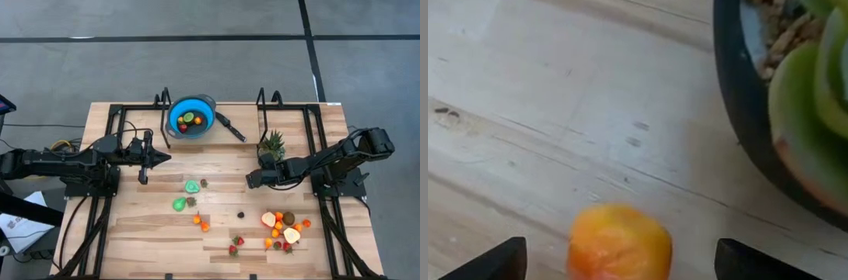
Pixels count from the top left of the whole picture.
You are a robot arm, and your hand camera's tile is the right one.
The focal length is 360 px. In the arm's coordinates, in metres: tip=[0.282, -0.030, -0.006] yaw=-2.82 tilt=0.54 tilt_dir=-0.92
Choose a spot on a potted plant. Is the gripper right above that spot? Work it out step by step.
Potted plant: pixel (835, 113)
Going straight down, the gripper lands at: (624, 252)
Error right in the picture: about 0.036 m
Error up in the picture: about 0.021 m
Picture right, in the arm's axes = (cos(yaw), sin(yaw)) = (cos(-2.82), sin(-2.82)) = (-0.949, -0.316)
Picture up, in the arm's axes = (-sin(yaw), cos(yaw)) = (0.316, -0.949)
Move = error right * picture right + error up * picture up = 0.036 * (-0.949, -0.316) + 0.021 * (0.316, -0.949) = (-0.028, -0.031) m
Goal = tip + move = (0.282, -0.030) + (-0.028, -0.031) = (0.254, -0.061) m
Distance to move = sqrt((-0.028)^2 + (-0.031)^2) = 0.042 m
Lined up (within 0.02 m)? 0.042 >= 0.02, so no
